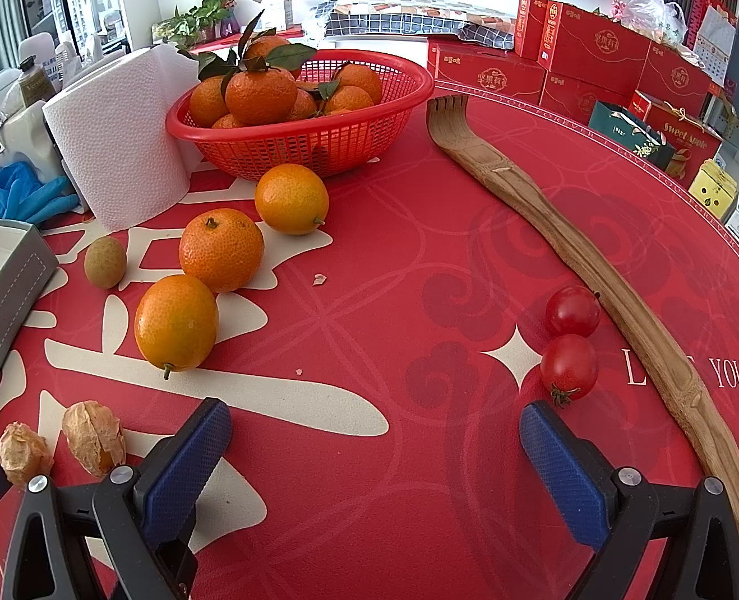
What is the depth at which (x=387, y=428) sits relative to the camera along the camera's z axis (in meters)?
0.113

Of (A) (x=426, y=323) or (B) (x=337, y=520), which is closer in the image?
(B) (x=337, y=520)

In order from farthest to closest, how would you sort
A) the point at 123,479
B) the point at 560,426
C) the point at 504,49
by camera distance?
the point at 504,49 → the point at 560,426 → the point at 123,479

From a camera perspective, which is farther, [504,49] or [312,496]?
[504,49]

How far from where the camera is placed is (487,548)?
3.37 inches

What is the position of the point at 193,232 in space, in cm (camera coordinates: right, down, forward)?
(-7.3, -2.8, 12.8)

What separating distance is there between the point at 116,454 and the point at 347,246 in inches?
5.33

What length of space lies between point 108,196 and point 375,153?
0.165m

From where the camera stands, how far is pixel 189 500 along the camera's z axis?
0.075 m

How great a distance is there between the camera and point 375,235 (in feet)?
0.550

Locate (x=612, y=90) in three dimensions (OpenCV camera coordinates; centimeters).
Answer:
(91.2, -79.6, 88.6)

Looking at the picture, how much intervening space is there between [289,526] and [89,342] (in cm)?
13.1

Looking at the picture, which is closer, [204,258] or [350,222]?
[204,258]

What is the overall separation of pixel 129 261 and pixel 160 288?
0.270 ft

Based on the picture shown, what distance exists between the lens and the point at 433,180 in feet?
0.647

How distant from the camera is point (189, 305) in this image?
109 mm

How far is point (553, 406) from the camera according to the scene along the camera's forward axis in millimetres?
114

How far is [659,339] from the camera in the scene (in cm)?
11.9

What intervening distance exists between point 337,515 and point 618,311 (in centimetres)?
14.4

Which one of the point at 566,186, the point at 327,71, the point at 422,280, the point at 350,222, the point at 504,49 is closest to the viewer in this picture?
the point at 422,280

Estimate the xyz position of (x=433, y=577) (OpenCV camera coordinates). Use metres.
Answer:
(0.020, 0.087, 0.081)

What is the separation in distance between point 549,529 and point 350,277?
129mm

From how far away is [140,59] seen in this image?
0.122 metres
